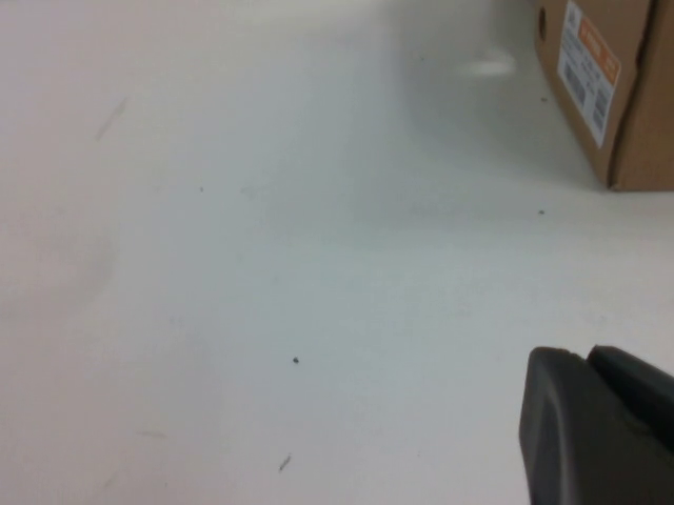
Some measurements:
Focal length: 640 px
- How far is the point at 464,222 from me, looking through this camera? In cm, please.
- About 35.6 centimetres from the camera.
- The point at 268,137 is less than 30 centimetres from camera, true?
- No
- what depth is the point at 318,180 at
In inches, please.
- Looks like 15.6 inches.
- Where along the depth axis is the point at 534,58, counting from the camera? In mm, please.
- Roughly 510 millimetres.
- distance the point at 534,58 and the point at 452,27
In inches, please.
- ~3.5 inches
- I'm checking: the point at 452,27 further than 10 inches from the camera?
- Yes
